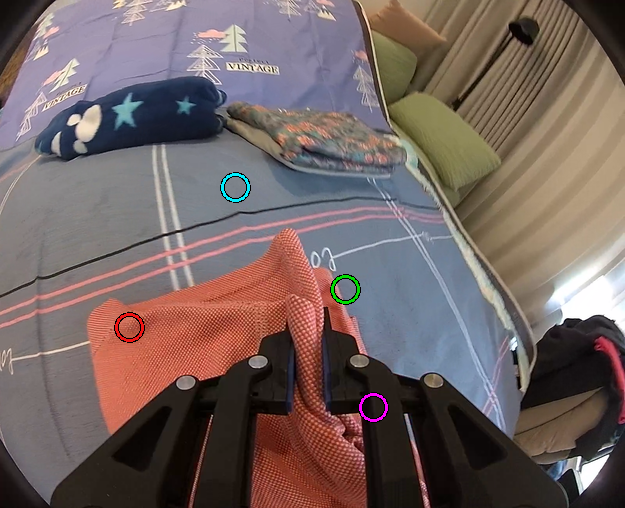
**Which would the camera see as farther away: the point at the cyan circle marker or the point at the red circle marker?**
The point at the cyan circle marker.

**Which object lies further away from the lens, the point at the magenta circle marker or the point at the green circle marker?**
The point at the green circle marker.

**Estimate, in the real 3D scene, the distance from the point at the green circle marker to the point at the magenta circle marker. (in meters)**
0.175 metres.

